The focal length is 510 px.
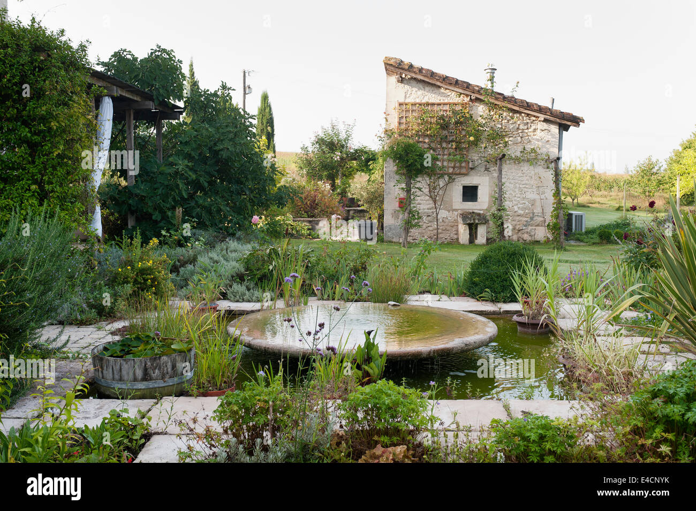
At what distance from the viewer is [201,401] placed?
120 inches

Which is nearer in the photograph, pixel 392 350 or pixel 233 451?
pixel 233 451

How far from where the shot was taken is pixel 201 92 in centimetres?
1020

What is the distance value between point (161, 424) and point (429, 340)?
205 centimetres

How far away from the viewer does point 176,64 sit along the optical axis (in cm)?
1016

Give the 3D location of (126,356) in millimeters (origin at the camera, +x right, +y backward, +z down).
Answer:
(-1417, -3260, 644)

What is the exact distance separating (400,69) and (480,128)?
2.68 m

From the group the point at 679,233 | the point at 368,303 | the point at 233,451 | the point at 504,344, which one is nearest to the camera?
the point at 233,451

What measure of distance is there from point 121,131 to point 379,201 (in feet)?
29.4

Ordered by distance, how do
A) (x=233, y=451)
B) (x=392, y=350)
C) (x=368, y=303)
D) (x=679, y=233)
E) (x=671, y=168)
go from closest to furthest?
(x=233, y=451) < (x=679, y=233) < (x=392, y=350) < (x=368, y=303) < (x=671, y=168)

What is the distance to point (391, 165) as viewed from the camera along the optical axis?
14180mm

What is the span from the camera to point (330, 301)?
5.66 m

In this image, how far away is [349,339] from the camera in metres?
4.01

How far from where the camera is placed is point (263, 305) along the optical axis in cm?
564

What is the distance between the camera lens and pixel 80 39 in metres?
5.90

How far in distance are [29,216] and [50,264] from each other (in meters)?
1.30

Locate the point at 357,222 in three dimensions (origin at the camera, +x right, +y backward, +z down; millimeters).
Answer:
(287, -15625, -1019)

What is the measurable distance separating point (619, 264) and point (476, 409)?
13.0 feet

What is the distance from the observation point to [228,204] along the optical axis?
9.84 metres

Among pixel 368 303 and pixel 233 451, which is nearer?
pixel 233 451

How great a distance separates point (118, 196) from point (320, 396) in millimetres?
7598

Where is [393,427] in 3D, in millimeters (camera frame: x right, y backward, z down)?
(201, -2266, 765)
